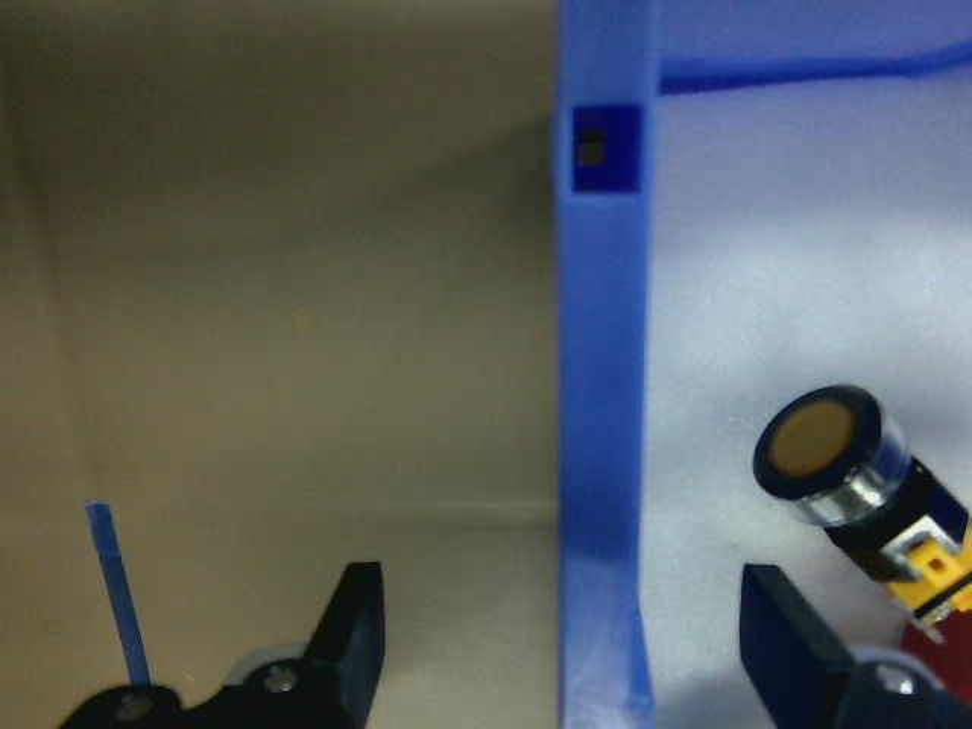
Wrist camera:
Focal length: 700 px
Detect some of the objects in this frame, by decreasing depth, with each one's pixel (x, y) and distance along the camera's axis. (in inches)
1. blue tape strip: [99, 515], 10.8 in
2. blue tape strip: [679, 76], 7.7 in
3. blue tape strip: [608, 66], 3.3 in

